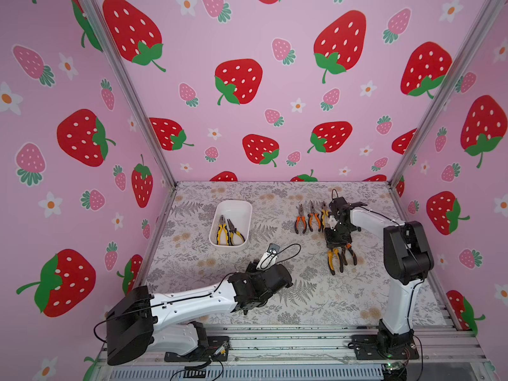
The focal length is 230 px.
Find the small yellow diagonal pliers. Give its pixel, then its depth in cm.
(233, 230), 103.4 cm
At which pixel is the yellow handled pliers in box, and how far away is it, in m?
(324, 211), 1.096 m
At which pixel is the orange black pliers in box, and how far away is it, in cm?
(310, 216), 108.8 cm
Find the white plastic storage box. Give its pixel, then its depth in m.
(239, 211), 1.096 m
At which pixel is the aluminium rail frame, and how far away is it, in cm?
(257, 351), 75.7 cm
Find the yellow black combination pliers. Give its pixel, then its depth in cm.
(222, 224), 105.0 cm
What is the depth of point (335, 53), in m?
0.816
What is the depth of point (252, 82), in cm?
88.5
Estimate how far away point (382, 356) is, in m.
0.726
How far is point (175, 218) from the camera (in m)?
1.091
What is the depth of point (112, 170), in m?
0.809
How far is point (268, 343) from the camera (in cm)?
77.1
